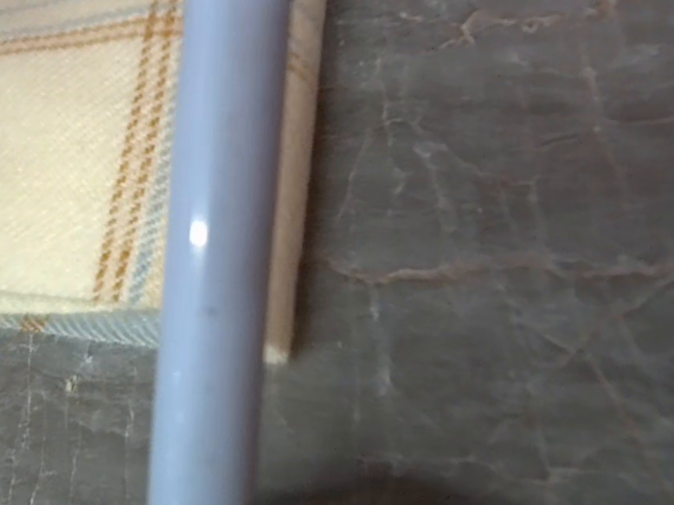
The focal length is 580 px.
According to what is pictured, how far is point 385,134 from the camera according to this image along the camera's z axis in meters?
0.158

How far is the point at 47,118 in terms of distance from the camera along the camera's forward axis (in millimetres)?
149

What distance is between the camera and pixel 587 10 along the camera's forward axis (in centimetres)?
16.2

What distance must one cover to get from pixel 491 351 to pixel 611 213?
1.44 inches

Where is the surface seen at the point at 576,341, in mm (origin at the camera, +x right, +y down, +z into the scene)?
(44, 16, 130)

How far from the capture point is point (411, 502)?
0.404 feet

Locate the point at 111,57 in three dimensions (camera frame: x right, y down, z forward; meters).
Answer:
(-0.062, -0.051, 0.151)

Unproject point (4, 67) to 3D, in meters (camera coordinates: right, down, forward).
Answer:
(-0.101, -0.053, 0.159)

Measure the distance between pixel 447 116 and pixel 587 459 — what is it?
0.077m

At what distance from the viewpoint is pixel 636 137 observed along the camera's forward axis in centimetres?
14.6

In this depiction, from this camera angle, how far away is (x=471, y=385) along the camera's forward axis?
130 mm

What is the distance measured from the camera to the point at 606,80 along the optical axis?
0.502ft

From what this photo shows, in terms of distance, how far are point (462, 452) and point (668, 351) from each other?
4.0 cm

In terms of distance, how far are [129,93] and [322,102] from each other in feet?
0.176

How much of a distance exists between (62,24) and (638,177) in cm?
15.0

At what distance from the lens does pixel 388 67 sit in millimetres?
167

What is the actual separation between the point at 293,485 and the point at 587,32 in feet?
0.397

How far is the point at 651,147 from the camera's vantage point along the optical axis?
14.4 centimetres
